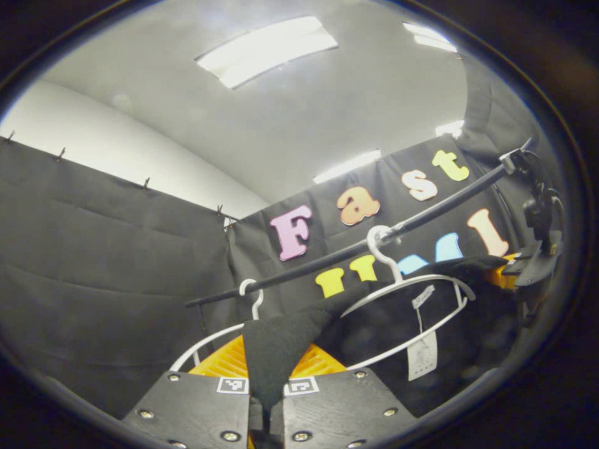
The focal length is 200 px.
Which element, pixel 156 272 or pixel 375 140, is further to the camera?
pixel 375 140

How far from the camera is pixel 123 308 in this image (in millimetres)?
480

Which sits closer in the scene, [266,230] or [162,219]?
[162,219]

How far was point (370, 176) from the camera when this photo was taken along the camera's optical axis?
122.5 centimetres

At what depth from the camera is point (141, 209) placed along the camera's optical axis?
33.38 inches

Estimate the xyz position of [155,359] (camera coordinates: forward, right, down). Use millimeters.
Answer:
(458, -538, 628)

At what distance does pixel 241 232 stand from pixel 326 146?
179.6 centimetres

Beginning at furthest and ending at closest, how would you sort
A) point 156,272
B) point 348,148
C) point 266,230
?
point 348,148 > point 266,230 > point 156,272

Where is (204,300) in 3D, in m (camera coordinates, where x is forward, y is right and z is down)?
(0.402, -0.218, 0.207)

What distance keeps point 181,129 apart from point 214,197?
1.017 m

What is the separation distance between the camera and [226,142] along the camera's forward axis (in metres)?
2.078

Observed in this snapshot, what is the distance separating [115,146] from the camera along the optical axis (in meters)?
0.984

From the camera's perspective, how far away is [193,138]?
1876 mm

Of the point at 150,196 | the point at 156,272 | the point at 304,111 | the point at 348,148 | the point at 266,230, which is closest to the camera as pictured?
the point at 156,272

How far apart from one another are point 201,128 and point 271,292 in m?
2.037

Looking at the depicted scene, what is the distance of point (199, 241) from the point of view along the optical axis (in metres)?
1.141

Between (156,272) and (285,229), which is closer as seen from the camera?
(156,272)

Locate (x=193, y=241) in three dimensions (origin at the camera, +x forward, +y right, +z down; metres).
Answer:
(1.094, -0.648, 0.117)

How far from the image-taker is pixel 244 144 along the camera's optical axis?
2.187 m

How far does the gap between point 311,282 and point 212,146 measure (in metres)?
2.080

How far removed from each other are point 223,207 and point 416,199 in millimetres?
1490

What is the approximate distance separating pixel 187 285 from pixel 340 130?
7.976 feet

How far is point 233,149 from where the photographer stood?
2211mm
